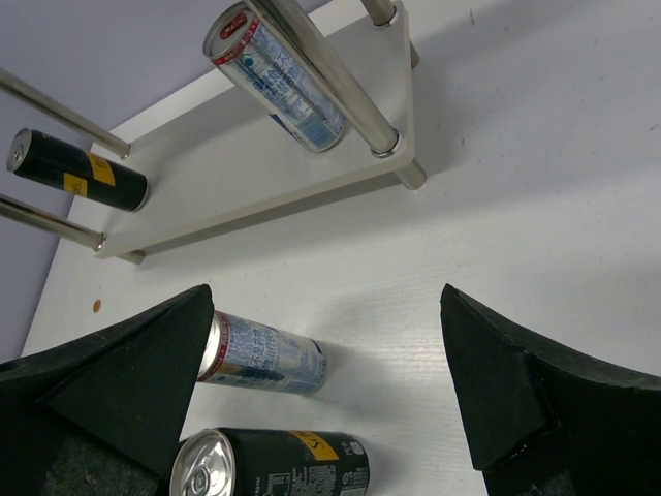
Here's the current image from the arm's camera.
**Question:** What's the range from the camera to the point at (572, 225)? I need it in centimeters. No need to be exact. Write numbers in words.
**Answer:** thirty centimetres

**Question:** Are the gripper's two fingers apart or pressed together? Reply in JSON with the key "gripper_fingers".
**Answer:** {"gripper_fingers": "apart"}

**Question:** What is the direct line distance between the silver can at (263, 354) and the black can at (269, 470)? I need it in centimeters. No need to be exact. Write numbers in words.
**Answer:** nine centimetres

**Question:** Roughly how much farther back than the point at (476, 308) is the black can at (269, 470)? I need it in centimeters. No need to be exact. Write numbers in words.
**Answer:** twelve centimetres

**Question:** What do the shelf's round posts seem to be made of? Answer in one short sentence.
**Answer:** They seem to be made of shiny metal.

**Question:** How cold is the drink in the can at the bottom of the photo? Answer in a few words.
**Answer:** Can't tell from the photo.

